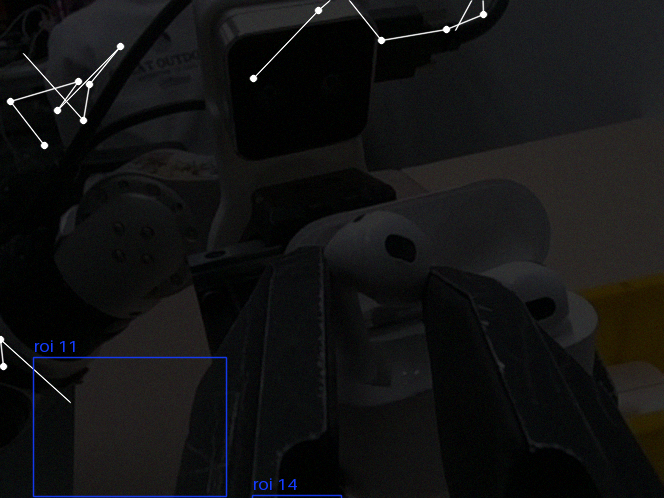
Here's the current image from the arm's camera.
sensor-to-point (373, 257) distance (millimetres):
98
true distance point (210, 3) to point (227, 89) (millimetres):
23
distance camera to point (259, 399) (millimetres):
63
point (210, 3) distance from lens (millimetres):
161
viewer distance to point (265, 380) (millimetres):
64
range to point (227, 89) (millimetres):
161
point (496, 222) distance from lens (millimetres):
147
